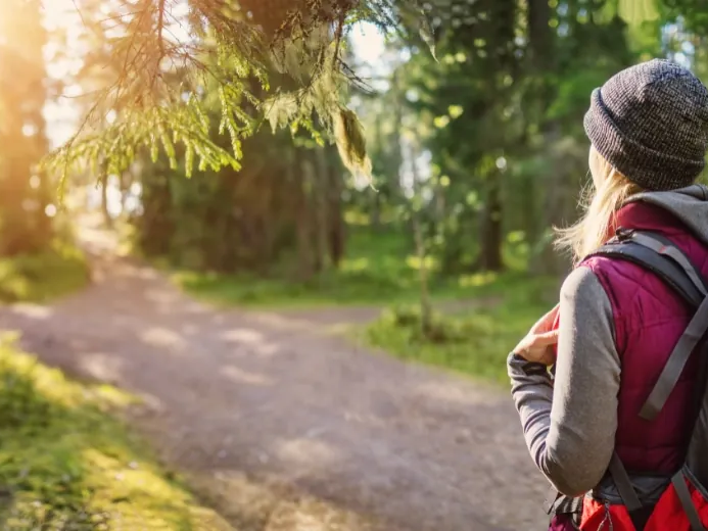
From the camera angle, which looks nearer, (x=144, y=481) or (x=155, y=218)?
(x=144, y=481)

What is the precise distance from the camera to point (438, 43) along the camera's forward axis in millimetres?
6714

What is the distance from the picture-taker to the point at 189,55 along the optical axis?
3.14m

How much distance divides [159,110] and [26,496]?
9.58 ft

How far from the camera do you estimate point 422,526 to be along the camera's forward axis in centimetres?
462

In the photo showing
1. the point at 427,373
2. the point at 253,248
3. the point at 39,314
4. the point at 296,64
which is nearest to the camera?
the point at 296,64

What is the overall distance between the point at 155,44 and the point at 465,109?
900 centimetres

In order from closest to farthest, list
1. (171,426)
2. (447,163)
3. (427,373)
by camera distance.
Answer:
(171,426), (427,373), (447,163)

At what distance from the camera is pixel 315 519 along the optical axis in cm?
467

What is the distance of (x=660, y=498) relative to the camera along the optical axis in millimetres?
1761

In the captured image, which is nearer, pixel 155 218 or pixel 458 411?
pixel 458 411

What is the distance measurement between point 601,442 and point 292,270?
21028mm

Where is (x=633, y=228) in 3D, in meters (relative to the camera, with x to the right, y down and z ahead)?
(0.79, -0.10, 1.84)

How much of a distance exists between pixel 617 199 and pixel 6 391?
681 centimetres

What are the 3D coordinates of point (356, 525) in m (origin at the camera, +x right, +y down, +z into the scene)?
(0.01, 1.84, 4.60)

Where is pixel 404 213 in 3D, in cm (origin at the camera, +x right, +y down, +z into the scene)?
(87, -90, 1131)

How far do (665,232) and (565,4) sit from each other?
7.67 metres

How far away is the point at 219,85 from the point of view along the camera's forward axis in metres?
3.20

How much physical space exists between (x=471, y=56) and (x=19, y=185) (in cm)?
1684

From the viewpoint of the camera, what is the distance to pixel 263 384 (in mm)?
9250

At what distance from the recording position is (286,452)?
6238mm

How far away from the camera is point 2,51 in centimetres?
663

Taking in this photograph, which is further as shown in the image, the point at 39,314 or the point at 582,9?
the point at 39,314
